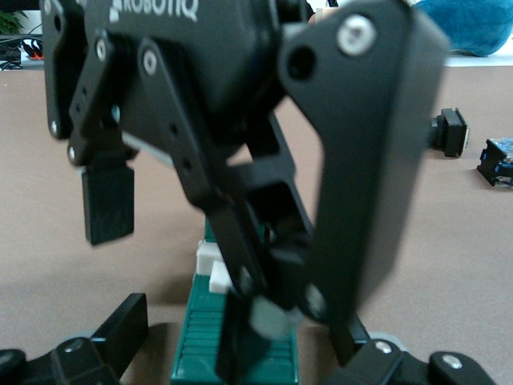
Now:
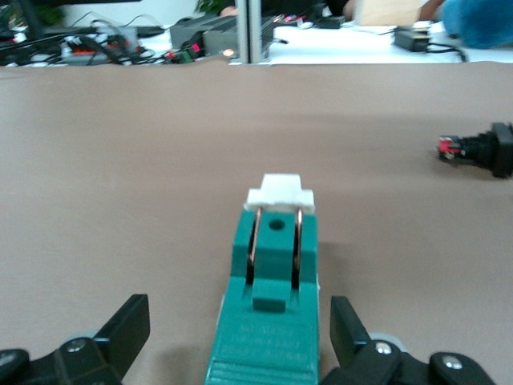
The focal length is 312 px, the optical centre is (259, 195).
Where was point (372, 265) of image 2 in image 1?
hidden
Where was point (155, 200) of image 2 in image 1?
hidden
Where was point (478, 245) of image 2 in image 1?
[435, 212]
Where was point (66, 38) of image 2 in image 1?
[23, 43]
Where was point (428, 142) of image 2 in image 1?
hidden
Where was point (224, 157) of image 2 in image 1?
hidden
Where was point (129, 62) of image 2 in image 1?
hidden
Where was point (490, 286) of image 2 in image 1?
[447, 245]
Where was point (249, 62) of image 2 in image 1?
hidden
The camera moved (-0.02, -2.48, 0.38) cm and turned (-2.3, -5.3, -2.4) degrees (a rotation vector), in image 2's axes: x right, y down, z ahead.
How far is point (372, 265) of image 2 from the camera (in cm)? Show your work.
Same point in image 1: hidden, so can't triangulate
Depth ≈ 19.9 cm
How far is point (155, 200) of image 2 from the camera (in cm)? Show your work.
Same point in image 1: hidden, so can't triangulate
Depth ≈ 26.0 cm
